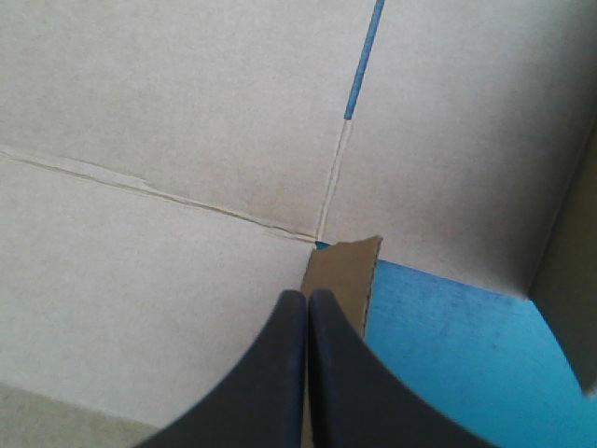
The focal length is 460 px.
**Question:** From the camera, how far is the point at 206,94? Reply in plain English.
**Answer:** Maybe 8.7in.

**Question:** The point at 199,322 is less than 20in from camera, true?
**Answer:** Yes

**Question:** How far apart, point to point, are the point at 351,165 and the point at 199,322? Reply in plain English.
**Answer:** I get 4.4in.

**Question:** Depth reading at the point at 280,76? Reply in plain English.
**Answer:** That's 8.5in.

